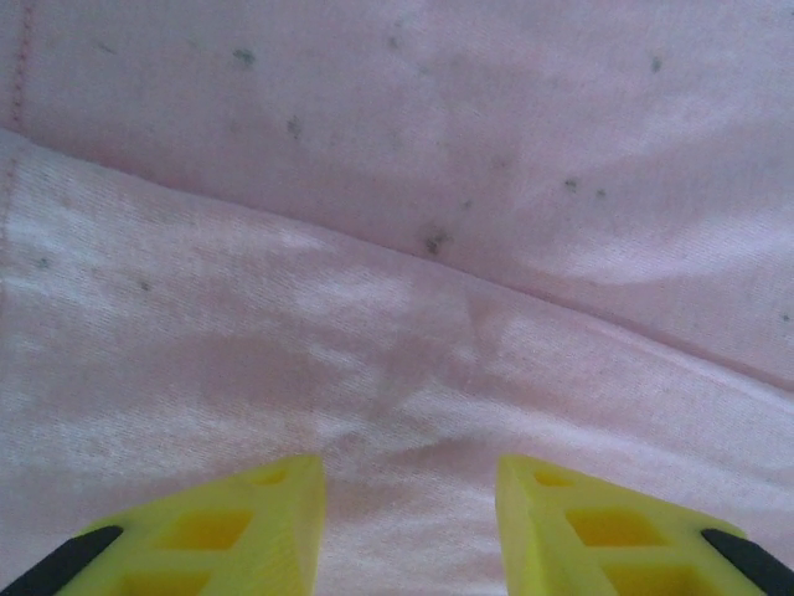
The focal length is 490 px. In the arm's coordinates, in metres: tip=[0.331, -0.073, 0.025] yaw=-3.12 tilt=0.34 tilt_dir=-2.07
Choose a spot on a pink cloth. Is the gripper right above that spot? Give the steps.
Pink cloth: pixel (577, 162)
Where the gripper would land: (400, 455)
Error right in the image ~ 0.036 m
Error up in the image ~ 0.061 m
Image right, in the arm's axes = (cos(yaw), sin(yaw)) = (cos(-3.12), sin(-3.12)) = (-1.000, -0.022)
Image up, in the arm's axes = (-sin(yaw), cos(yaw)) = (0.022, -1.000)
Move = error right * image right + error up * image up = 0.036 * (-1.000, -0.022) + 0.061 * (0.022, -1.000) = (-0.035, -0.062) m
Target = tip + move = (0.331, -0.073) + (-0.035, -0.062) = (0.296, -0.135) m
Length of the move = sqrt((-0.035)**2 + (-0.062)**2) = 0.071 m
Lined up (within 0.02 m)? 0.071 >= 0.02, so no
